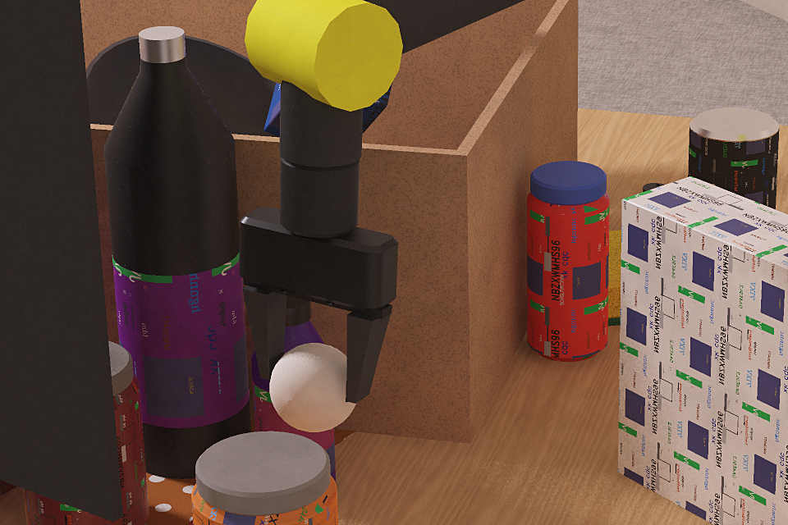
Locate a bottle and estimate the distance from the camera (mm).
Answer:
(177,259), 1537 mm

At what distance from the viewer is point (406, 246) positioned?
1592 millimetres

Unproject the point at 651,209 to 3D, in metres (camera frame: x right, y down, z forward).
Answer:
(0.167, -0.034, 1.496)

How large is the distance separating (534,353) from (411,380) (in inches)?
6.70

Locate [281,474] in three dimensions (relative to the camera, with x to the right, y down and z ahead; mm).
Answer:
(-64, 120, 1305)

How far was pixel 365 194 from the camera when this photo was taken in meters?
1.585

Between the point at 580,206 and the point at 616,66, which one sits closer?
the point at 580,206

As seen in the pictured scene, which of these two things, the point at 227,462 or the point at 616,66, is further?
the point at 616,66

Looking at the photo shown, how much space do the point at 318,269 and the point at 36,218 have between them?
228mm

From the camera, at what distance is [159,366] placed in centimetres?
157.1

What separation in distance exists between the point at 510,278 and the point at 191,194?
0.309 metres

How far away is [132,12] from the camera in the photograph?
2013mm

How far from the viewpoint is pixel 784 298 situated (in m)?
1.415

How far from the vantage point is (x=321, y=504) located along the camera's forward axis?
1.308 metres

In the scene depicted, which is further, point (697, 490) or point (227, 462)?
point (697, 490)

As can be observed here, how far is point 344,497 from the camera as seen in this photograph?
1575 mm

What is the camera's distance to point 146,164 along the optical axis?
4.961ft

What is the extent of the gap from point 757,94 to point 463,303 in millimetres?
3328
